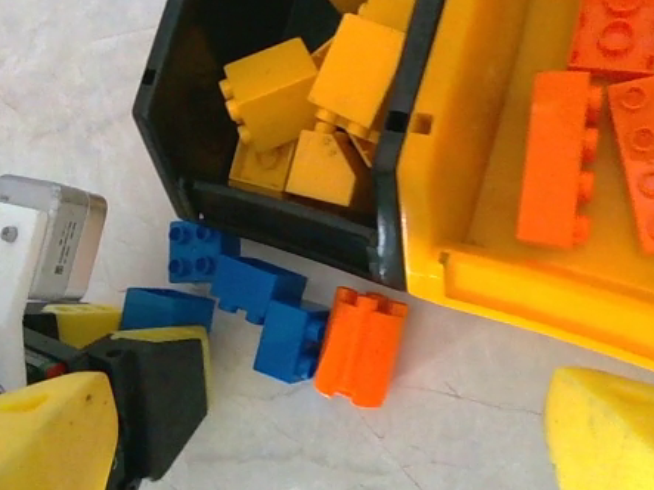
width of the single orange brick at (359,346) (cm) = 3
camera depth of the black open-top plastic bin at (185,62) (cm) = 25
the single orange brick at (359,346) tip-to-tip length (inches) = 2
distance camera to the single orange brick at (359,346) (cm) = 24
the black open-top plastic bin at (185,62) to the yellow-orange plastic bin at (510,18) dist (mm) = 135
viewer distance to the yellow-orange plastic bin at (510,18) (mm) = 224
